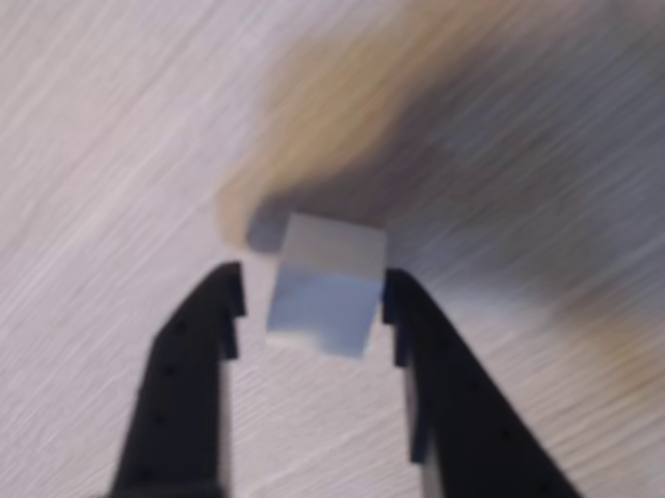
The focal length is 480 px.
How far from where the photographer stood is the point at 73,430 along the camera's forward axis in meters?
0.154

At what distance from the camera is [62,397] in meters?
0.149

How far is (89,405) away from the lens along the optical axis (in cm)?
14.7

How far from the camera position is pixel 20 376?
14.9 centimetres

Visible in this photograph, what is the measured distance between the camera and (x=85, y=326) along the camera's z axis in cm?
13.5

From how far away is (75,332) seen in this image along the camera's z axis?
137mm
